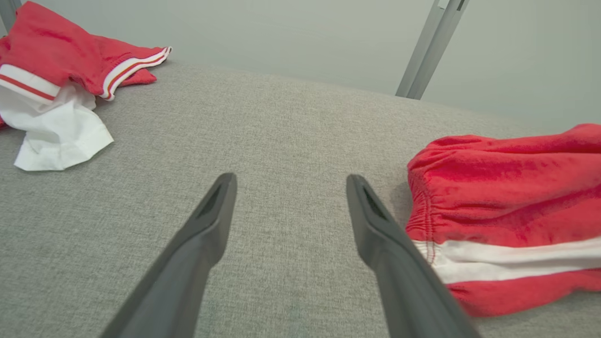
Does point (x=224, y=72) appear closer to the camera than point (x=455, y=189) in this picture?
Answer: No
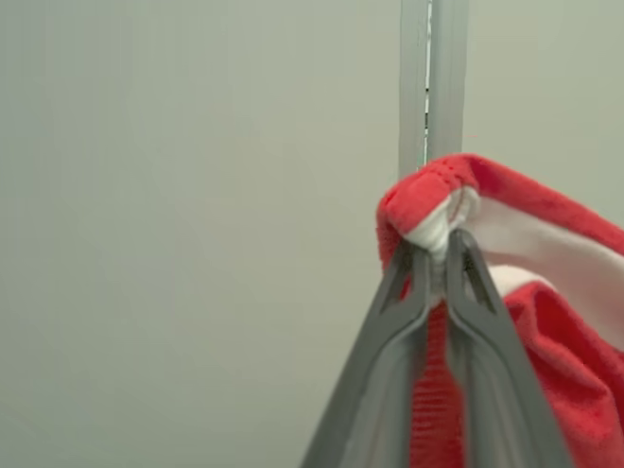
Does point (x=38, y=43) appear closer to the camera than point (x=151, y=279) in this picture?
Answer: Yes
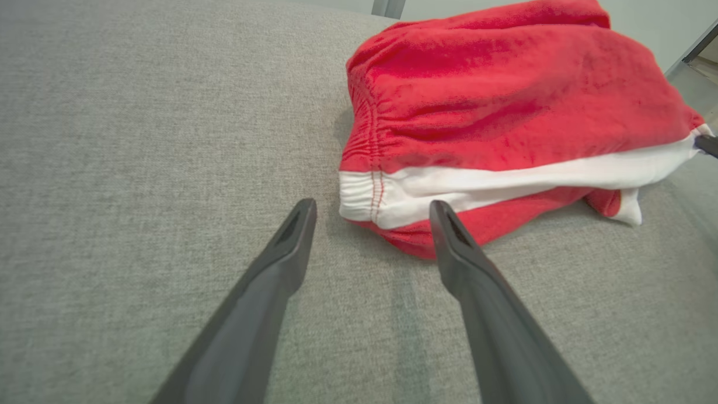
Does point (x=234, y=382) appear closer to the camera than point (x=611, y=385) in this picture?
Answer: Yes
